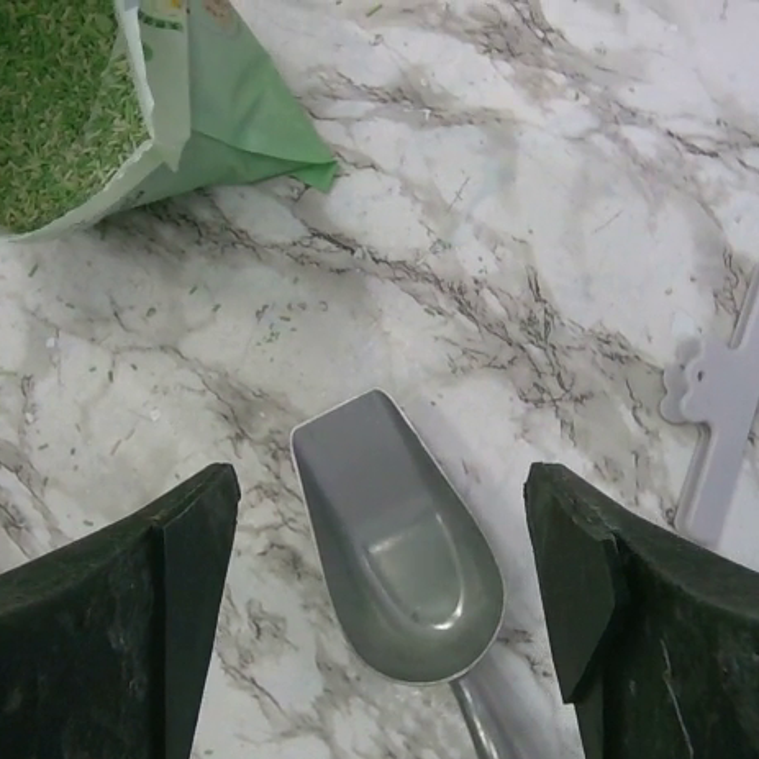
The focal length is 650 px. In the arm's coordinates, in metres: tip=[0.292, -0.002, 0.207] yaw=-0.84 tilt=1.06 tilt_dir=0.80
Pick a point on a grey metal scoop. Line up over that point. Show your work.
Grey metal scoop: pixel (413, 577)
Spot straight below the gripper: (437, 492)
Offset right in the picture ≈ -0.015 m
Offset up in the picture ≈ -0.043 m
Picture right, in the arm's axes = (cos(yaw), sin(yaw)) = (cos(-0.84), sin(-0.84)) = (0.667, -0.745)
Picture up, in the arm's axes = (-sin(yaw), cos(yaw)) = (0.745, 0.667)
Move = offset right × picture right + offset up × picture up = -0.015 × (0.667, -0.745) + (-0.043) × (0.745, 0.667) = (-0.042, -0.018) m
Goal = tip + move = (0.292, -0.002) + (-0.042, -0.018) = (0.250, -0.020) m
Distance to move = √((-0.042)² + (-0.018)²) = 0.046 m
Lined up before the move (within 0.02 m)? 0.046 ≥ 0.02, so no
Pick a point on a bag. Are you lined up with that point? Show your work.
Bag: pixel (41, 115)
Spot straight below the gripper: (437, 492)
Offset right in the picture ≈ -0.196 m
Offset up in the picture ≈ 0.192 m
Picture right, in the arm's axes = (cos(yaw), sin(yaw)) = (cos(-0.84), sin(-0.84)) = (0.667, -0.745)
Picture up, in the arm's axes = (-sin(yaw), cos(yaw)) = (0.745, 0.667)
Move = offset right × picture right + offset up × picture up = -0.196 × (0.667, -0.745) + 0.192 × (0.745, 0.667) = (0.012, 0.274) m
Goal = tip + move = (0.292, -0.002) + (0.012, 0.274) = (0.304, 0.272) m
Distance to move = √(0.012² + 0.274²) = 0.274 m
Lined up (within 0.02 m)? 0.274 ≥ 0.02, so no
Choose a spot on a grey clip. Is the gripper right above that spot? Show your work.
Grey clip: pixel (715, 381)
Spot straight below the gripper: (437, 492)
Offset right in the picture ≈ 0.138 m
Offset up in the picture ≈ 0.052 m
Picture right, in the arm's axes = (cos(yaw), sin(yaw)) = (cos(-0.84), sin(-0.84)) = (0.667, -0.745)
Picture up, in the arm's axes = (-sin(yaw), cos(yaw)) = (0.745, 0.667)
Move = offset right × picture right + offset up × picture up = 0.138 × (0.667, -0.745) + 0.052 × (0.745, 0.667) = (0.131, -0.068) m
Goal = tip + move = (0.292, -0.002) + (0.131, -0.068) = (0.423, -0.070) m
Distance to move = √(0.131² + (-0.068)²) = 0.148 m
Lined up (within 0.02 m)? 0.148 ≥ 0.02, so no
